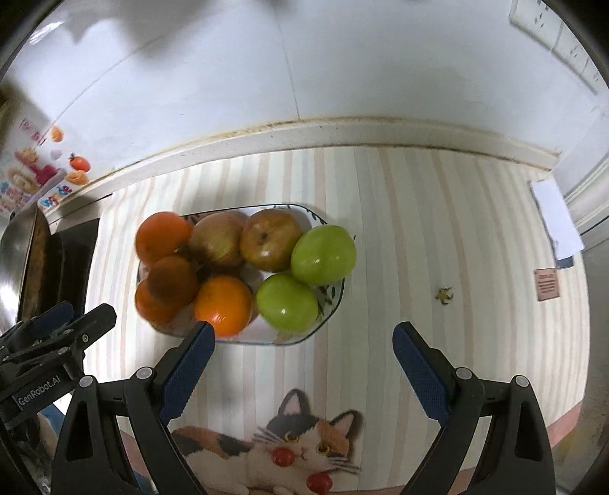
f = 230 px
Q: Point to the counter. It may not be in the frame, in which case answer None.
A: <419, 229>
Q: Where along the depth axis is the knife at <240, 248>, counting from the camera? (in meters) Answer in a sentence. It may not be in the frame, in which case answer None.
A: None
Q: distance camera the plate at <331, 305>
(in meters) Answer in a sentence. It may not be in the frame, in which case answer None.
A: The plate at <331, 305> sits about 0.227 m away.
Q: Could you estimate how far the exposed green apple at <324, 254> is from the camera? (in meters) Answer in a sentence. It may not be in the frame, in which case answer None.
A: Its depth is about 0.194 m.
